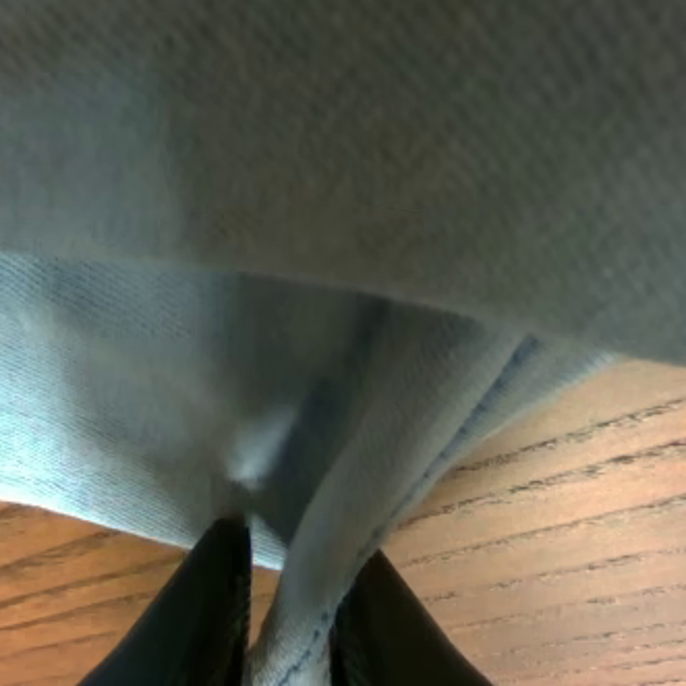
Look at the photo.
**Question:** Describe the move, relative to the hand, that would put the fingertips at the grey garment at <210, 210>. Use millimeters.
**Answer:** 5 mm to the left, 58 mm up, 25 mm back

